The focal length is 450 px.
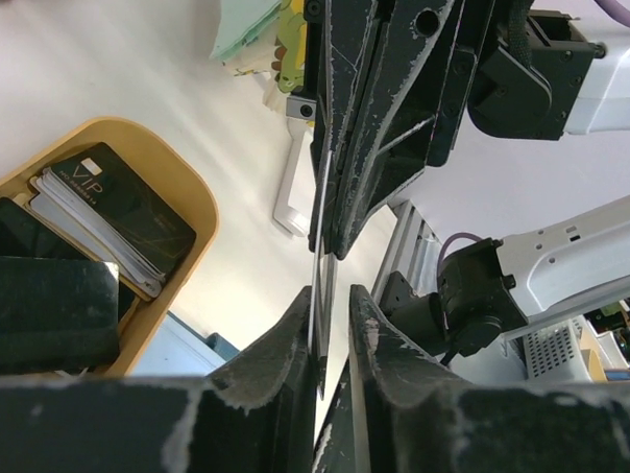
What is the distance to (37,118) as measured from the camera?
0.968ft

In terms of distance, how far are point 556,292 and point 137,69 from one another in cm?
40.9

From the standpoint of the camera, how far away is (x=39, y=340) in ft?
0.717

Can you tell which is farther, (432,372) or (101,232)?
(101,232)

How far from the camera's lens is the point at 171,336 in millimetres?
276

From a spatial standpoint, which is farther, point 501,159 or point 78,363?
point 501,159

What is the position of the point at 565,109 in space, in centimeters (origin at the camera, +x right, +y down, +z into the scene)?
(14.8, -7.5, 25.7)

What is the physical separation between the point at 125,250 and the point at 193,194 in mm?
65

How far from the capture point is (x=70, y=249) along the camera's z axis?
0.253m

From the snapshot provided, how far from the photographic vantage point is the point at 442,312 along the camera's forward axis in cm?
43.9

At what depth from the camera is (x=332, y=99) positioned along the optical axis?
0.476ft

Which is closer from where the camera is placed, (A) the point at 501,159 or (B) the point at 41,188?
(B) the point at 41,188

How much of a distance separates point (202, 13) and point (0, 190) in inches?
14.68

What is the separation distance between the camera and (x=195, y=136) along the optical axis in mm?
406

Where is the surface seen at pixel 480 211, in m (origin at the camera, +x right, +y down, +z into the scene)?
(0.272, -0.041, 0.727)

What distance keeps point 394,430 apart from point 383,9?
0.143 meters

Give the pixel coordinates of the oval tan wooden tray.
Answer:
(193, 196)

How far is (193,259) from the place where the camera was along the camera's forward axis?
0.952 feet

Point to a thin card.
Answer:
(317,281)
